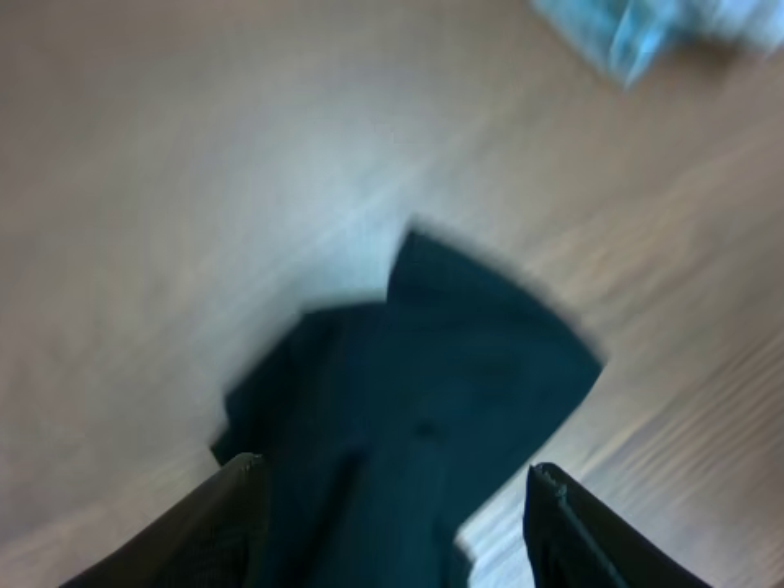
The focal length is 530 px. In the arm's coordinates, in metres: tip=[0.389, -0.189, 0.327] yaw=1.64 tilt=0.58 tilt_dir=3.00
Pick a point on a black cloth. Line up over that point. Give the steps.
Black cloth: pixel (410, 392)
Going straight down, the gripper lands at: (341, 381)
Offset right in the picture ~ 0.056 m
Offset up in the picture ~ -0.009 m
Picture right, in the arm's axes = (cos(yaw), sin(yaw)) = (cos(1.64), sin(1.64)) = (-0.069, 0.998)
Picture up, in the arm's axes = (-sin(yaw), cos(yaw)) = (-0.998, -0.069)
Move = offset right * picture right + offset up * picture up = 0.056 * (-0.069, 0.998) + (-0.009) * (-0.998, -0.069) = (0.005, 0.057) m
New position = tip + move = (0.389, -0.189) + (0.005, 0.057) = (0.394, -0.132) m
Distance to move = sqrt(0.005**2 + 0.057**2) = 0.057 m
Already lined up (within 0.02 m)? 0.057 >= 0.02, so no
